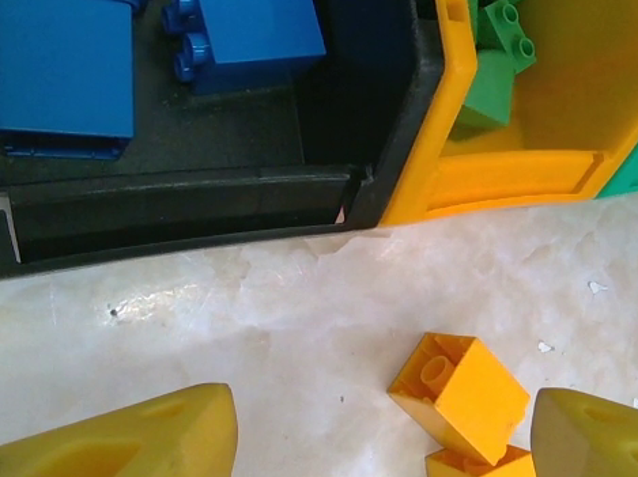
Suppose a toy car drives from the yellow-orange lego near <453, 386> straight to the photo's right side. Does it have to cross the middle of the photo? no
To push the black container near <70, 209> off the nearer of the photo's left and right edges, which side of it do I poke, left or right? right
